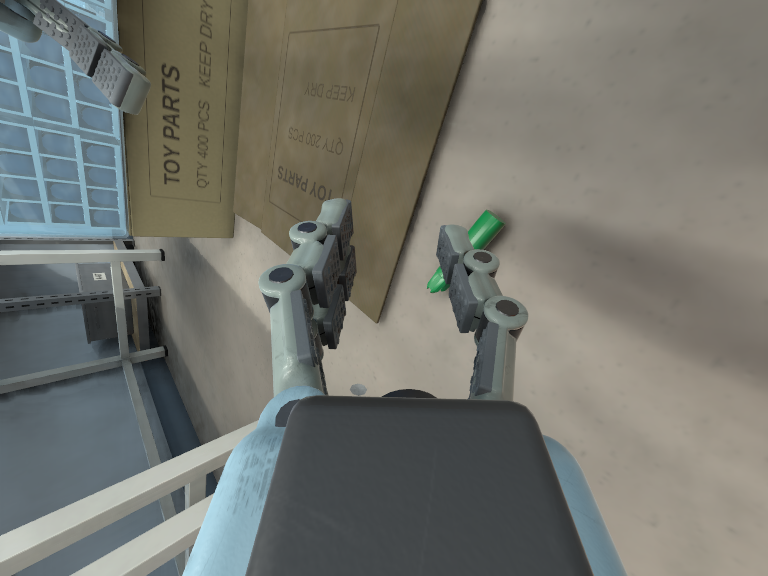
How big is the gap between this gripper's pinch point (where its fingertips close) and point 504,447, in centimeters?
11.9

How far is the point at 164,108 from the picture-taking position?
0.525m

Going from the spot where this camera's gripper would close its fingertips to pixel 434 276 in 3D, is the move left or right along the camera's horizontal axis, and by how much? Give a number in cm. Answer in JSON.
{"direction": "right", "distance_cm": 4.7}

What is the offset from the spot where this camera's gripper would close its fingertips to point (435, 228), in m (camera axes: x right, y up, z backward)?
(0.052, 0.047, -0.178)

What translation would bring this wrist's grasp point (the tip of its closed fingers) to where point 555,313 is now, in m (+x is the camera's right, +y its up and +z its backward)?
(0.145, -0.043, -0.106)

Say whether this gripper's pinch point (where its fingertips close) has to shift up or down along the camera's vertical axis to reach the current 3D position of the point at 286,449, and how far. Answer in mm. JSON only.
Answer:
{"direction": "down", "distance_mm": 39}

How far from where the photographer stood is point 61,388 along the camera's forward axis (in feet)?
4.210

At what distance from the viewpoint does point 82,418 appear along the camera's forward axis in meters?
1.190

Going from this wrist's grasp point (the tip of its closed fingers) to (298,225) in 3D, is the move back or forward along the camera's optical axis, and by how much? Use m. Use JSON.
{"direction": "back", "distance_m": 0.029}

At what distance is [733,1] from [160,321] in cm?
200.4

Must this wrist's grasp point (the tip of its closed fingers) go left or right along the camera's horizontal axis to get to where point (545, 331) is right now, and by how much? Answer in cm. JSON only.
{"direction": "right", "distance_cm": 14.0}

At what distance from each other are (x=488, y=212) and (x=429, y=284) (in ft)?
0.301

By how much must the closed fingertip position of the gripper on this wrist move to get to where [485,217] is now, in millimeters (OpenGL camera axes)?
(87, 45, -117)

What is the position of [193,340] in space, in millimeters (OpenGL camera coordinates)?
(-744, -205, -1107)

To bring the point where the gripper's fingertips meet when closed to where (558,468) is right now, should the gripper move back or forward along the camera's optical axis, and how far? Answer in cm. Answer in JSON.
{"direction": "back", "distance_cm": 9.6}

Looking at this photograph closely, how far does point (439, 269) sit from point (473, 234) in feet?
0.162

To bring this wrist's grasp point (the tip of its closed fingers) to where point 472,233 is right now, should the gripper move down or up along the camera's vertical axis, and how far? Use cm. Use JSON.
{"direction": "up", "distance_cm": 3.2}

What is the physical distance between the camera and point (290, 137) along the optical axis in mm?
491

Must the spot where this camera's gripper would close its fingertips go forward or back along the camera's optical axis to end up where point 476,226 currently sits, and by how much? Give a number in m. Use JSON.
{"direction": "forward", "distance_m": 0.123}

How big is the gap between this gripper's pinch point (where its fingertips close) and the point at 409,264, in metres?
0.211
